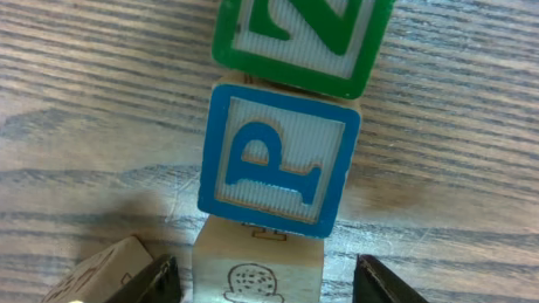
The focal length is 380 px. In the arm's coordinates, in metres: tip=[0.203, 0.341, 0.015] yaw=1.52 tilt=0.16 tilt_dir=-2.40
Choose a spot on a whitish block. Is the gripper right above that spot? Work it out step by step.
Whitish block: pixel (256, 262)
Spot straight below the gripper: (263, 275)
Offset right in the picture ≈ 0.000 m
Offset up in the picture ≈ 0.007 m
Picture right, in the arm's axes = (cos(yaw), sin(yaw)) = (cos(1.52), sin(1.52)) = (0.051, 0.999)
Picture up, in the arm's axes = (-sin(yaw), cos(yaw)) = (-0.999, 0.051)
Move = offset right × picture right + offset up × picture up = 0.000 × (0.051, 0.999) + 0.007 × (-0.999, 0.051) = (-0.007, 0.000) m
Goal = tip + move = (0.203, 0.341) + (-0.007, 0.000) = (0.196, 0.341) m
Length of the move = √((-0.007)² + 0.000²) = 0.007 m
Lined up (within 0.02 m)? 0.007 < 0.02, so yes
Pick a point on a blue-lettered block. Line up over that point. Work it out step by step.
Blue-lettered block: pixel (282, 132)
Spot straight below the gripper: (263, 275)
Offset right in the picture ≈ 0.005 m
Offset up in the picture ≈ 0.039 m
Picture right, in the arm's axes = (cos(yaw), sin(yaw)) = (cos(1.52), sin(1.52)) = (0.051, 0.999)
Picture up, in the arm's axes = (-sin(yaw), cos(yaw)) = (-0.999, 0.051)
Move = offset right × picture right + offset up × picture up = 0.005 × (0.051, 0.999) + 0.039 × (-0.999, 0.051) = (-0.039, 0.007) m
Goal = tip + move = (0.203, 0.341) + (-0.039, 0.007) = (0.164, 0.348) m
Length of the move = √((-0.039)² + 0.007²) = 0.040 m
Lined up to begin with (within 0.02 m)? 0.040 ≥ 0.02, so no
